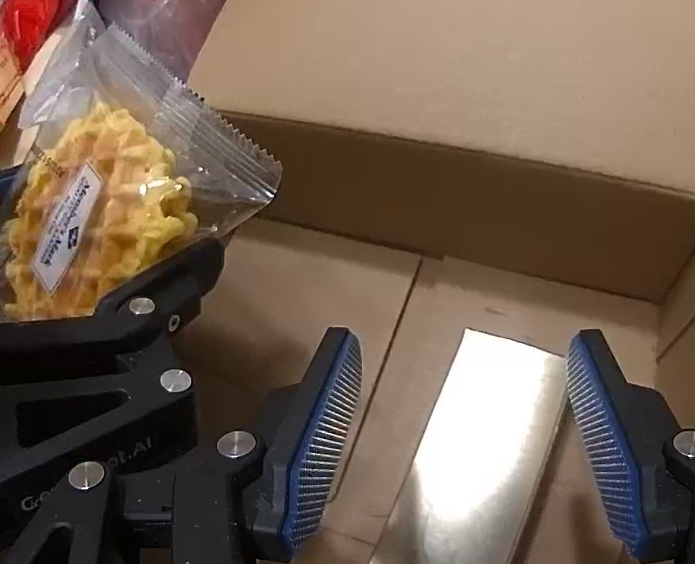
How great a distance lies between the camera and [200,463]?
0.08 meters

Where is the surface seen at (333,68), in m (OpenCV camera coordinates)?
(-0.008, -0.084, 0.200)

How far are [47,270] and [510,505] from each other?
16.8cm

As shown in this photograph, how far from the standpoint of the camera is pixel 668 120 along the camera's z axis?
0.15m

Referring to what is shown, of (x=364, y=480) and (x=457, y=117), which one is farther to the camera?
(x=364, y=480)

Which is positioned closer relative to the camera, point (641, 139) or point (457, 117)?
point (641, 139)

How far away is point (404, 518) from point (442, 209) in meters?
0.12

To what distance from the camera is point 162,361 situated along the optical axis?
0.11 m

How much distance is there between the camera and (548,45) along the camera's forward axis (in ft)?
0.55

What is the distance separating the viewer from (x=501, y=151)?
0.562ft

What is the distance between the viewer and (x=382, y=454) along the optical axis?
221mm

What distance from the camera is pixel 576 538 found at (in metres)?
0.18

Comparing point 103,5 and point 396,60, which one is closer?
point 396,60

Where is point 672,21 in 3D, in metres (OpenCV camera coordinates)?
(0.118, -0.096, 0.152)

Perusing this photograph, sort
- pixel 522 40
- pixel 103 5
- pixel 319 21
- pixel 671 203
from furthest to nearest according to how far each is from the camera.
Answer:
pixel 103 5
pixel 319 21
pixel 522 40
pixel 671 203

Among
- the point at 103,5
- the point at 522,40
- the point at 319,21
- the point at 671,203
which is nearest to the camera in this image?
the point at 671,203

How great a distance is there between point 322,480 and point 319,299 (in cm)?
17.1

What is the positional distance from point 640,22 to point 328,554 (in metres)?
0.25

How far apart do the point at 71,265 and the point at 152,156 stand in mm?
43

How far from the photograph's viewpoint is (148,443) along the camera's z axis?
10.3 centimetres

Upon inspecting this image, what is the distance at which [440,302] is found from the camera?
242 millimetres

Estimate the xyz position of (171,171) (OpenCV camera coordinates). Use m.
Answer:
(-0.052, -0.030, 0.146)

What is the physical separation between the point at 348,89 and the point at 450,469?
14.5 centimetres
